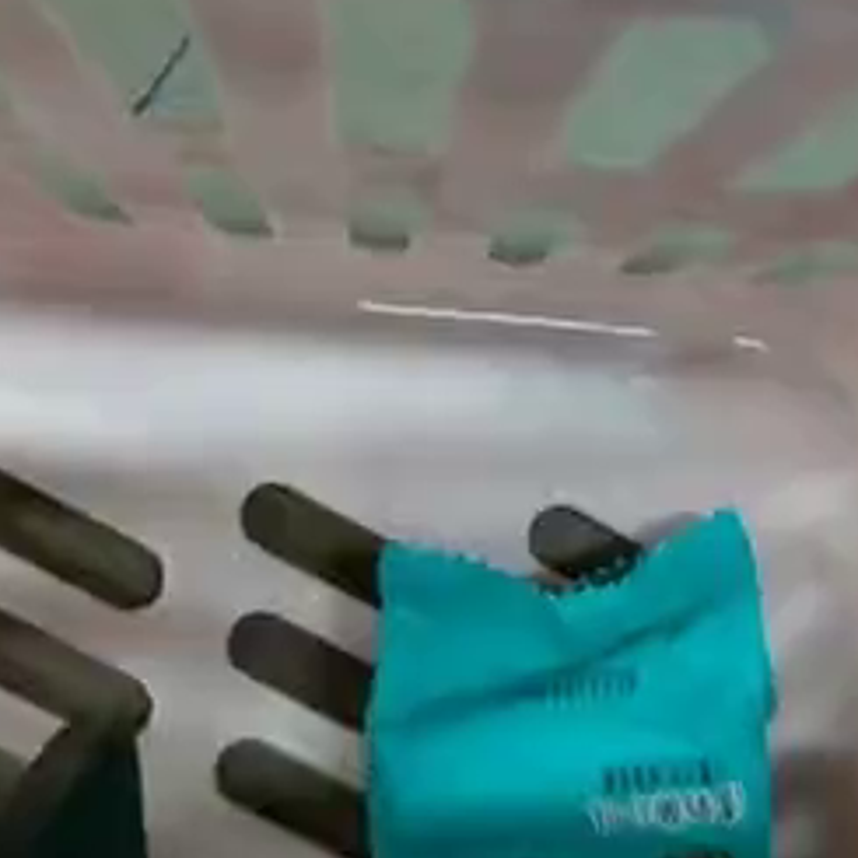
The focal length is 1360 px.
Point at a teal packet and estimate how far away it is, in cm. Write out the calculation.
Position in the image: (572, 803)
Opposite edges: (369, 818), (771, 797)
Apparent span = √((771 - 369)² + (818 - 797)²) = 403 px
Actual span ≈ 5.0 cm
Distance = focal length · actual span / apparent span = 1360 · 5.0 / 403 = 16.9 cm
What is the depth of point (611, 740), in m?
0.168
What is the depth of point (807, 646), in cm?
20.1
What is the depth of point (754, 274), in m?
0.186
